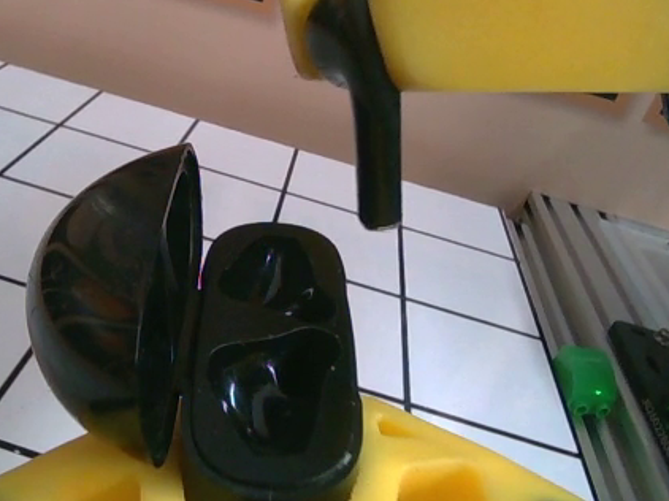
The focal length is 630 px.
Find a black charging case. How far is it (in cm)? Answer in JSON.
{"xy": [273, 381], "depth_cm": 7.4}
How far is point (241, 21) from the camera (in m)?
0.627
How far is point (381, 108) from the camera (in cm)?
7.6
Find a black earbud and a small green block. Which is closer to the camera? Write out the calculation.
Black earbud: at (371, 127), depth ≈ 7.7 cm
Small green block: at (587, 384), depth ≈ 38.8 cm
Comparison: 7.7 < 38.8
Closer: black earbud
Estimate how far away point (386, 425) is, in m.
0.079
